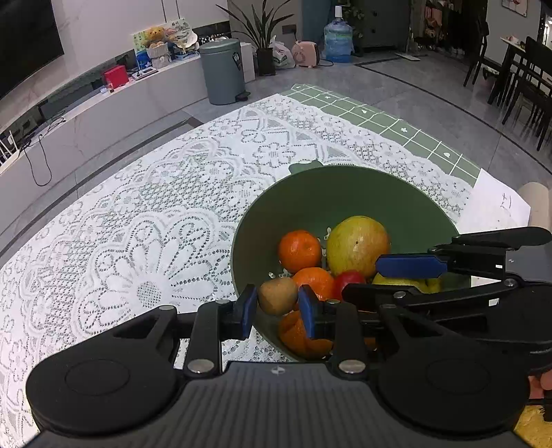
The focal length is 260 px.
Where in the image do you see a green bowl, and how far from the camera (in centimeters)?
[310,196], 25.8 centimeters

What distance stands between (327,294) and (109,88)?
173.6cm

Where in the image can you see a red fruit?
(348, 279)

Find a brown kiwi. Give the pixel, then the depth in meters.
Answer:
(277, 295), 0.149 meters

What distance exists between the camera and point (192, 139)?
17.72 inches

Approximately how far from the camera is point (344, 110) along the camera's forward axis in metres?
0.492

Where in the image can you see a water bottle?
(338,41)

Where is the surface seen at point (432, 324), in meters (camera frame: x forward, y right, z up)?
(0.076, 0.056, -0.034)

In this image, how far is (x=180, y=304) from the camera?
0.252 meters

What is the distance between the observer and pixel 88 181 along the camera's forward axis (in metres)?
1.102

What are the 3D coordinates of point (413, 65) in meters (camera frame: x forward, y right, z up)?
(2.127, 1.523, 1.833)

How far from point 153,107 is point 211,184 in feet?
4.502

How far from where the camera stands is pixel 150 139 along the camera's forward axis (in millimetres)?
1277

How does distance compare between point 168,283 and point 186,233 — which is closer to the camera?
point 168,283

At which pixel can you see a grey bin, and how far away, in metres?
(223, 71), 1.281 metres

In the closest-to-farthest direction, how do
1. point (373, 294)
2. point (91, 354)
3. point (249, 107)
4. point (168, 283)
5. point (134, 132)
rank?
point (91, 354), point (373, 294), point (168, 283), point (249, 107), point (134, 132)

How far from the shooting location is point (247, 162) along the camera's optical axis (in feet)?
1.284

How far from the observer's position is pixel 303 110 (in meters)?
0.492

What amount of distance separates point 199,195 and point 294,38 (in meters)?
2.343

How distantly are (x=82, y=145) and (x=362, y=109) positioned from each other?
1.499 metres

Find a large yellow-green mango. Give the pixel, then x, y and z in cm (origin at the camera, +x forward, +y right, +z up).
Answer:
(356, 244), at (21.9, 7.0, -1.2)

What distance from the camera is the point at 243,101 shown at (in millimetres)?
1462

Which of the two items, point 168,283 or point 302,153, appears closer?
point 168,283
